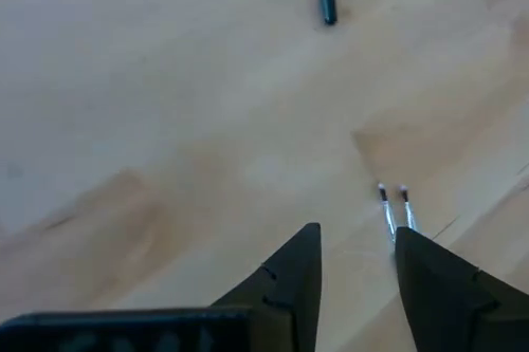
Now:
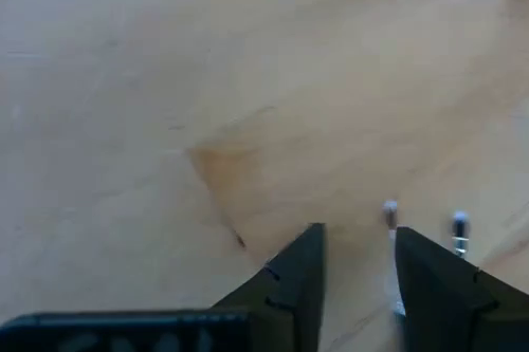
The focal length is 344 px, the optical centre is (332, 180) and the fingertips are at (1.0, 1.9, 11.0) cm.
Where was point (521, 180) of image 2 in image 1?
[526, 144]
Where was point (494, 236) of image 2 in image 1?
[512, 179]
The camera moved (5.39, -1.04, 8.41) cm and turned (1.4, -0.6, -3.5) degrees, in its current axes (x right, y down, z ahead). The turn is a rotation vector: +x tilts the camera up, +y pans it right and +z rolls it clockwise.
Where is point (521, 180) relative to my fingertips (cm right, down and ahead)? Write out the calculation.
In image 1: (526, 144)
Lens distortion: small
Corrected for the turn = (526, 144) rotated by (-1.4, 0.6, 3.5) degrees = (532, 164)
Parallax in y = 164 - 180 = -16 px
Pixels from centre = 164 - 180 = -16 px
Depth = (focal length × move down - pixels from centre × move ahead) / parallax = (344 × (-1.04) - (-16) × 8.41) / (-16) = (-357.76 - (-134.56)) / (-16) = -223.2 / (-16) = 13.9 cm
Right of the camera = (x - centre x) × depth / focal length = (521 - 332) × 13.9 / 344 = 7.6 cm
Down from the camera = (y - centre y) × depth / focal length = (180 - 180) × 13.9 / 344 = 0.0 cm
Offset = (right, down, depth) - fingertips = (7.6, 0.0, 13.9) - (1.0, 1.9, 11.0) = (6.6, -1.9, 2.9) cm
Between the fingers? no
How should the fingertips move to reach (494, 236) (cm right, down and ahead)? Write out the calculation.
In image 1: (512, 179)
Lens distortion: small
Corrected for the turn = (512, 179) rotated by (-1.4, 0.6, 3.5) degrees = (516, 199)
Parallax in y = 199 - 236 = -37 px
Pixels from centre = 199 - 180 = 19 px
Depth = (focal length × move down - pixels from centre × move ahead) / parallax = (344 × (-1.04) - 19 × 8.41) / (-37) = (-357.76 - 159.79) / (-37) = -517.55 / (-37) = 14.0 cm
Right of the camera = (x - centre x) × depth / focal length = (494 - 332) × 14.0 / 344 = 6.6 cm
Down from the camera = (y - centre y) × depth / focal length = (236 - 180) × 14.0 / 344 = 2.3 cm
Offset = (right, down, depth) - fingertips = (6.6, 2.3, 14.0) - (1.0, 1.9, 11.0) = (5.6, 0.4, 3.0) cm
Between the fingers? no
